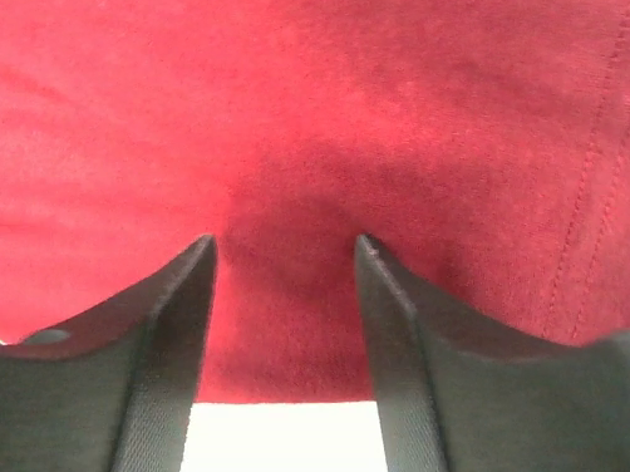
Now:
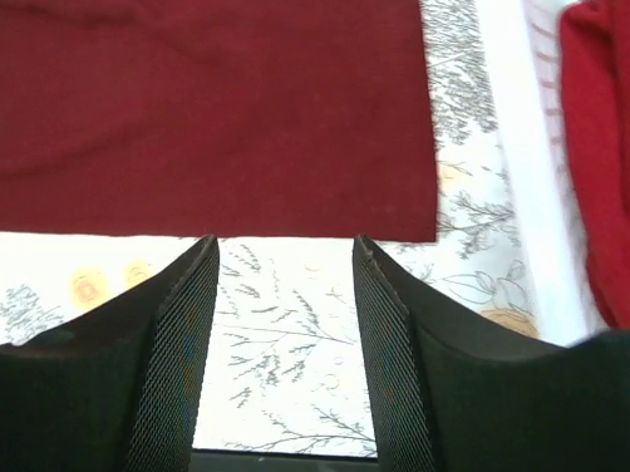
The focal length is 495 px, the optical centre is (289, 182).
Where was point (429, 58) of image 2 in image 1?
hidden
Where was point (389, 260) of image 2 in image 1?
on the gripper
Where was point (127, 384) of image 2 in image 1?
on the gripper
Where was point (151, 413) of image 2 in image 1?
on the gripper
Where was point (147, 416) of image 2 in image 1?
on the gripper
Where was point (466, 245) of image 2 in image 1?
out of view
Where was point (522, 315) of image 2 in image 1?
out of view
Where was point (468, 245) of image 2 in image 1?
out of view
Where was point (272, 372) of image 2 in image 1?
out of view
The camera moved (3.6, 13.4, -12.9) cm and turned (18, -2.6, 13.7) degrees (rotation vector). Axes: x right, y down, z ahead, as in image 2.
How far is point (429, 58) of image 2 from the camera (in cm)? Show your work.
Match in image 1: hidden, so can't triangulate
Depth by eye: about 24.7 cm
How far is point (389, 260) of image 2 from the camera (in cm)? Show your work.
Match in image 1: it moves with the camera, so can't triangulate
Depth by eye: about 12.1 cm
